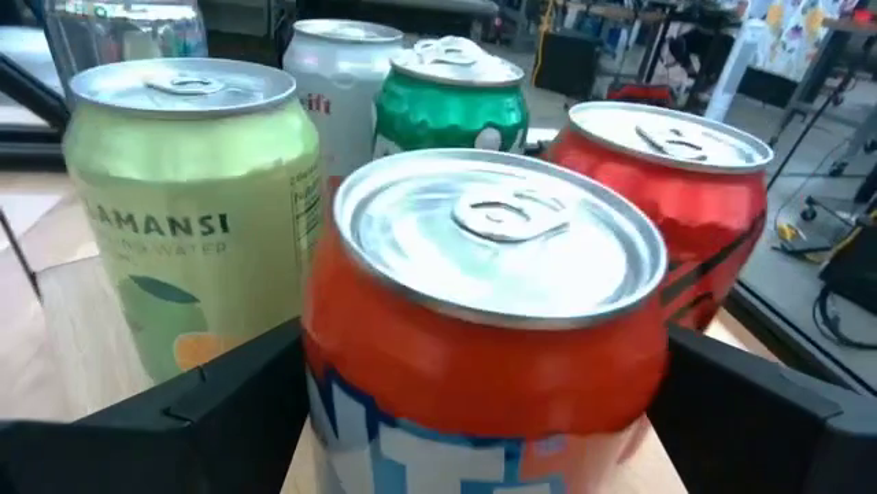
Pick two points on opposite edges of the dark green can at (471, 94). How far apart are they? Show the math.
Physical size ≈ 5.9 cm
Endpoints: (376, 98), (524, 92)
Apparent size = √((524 - 376)² + (98 - 92)²) = 148 px
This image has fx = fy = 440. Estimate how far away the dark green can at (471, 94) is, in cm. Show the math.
Depth = focal length · physical size / apparent size = 440 · 5.9 / 148 = 17.5 cm
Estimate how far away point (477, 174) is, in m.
0.091
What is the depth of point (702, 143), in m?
0.122
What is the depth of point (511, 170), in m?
0.094
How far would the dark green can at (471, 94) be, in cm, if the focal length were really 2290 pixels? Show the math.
Depth = focal length · physical size / apparent size = 2290 · 5.9 / 148 = 91.3 cm
